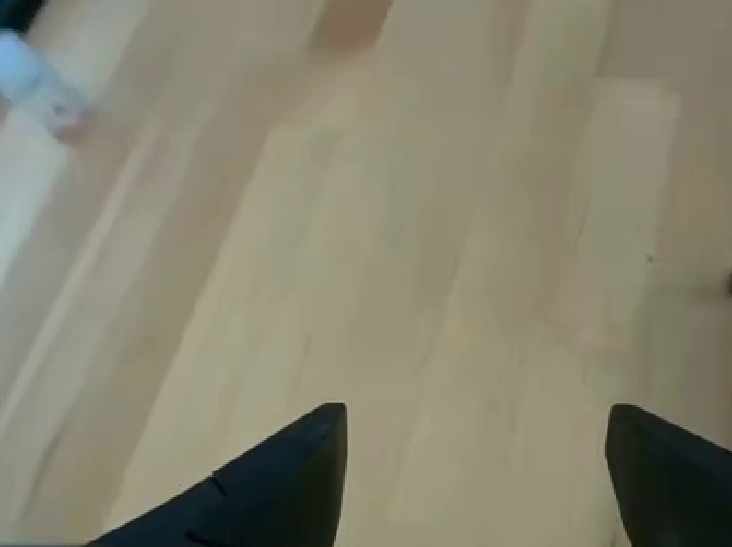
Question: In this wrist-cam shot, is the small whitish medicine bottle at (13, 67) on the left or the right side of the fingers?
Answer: left

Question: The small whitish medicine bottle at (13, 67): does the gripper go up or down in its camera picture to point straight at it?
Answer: up

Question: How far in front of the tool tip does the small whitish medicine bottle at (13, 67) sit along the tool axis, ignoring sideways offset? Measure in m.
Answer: approx. 0.295 m

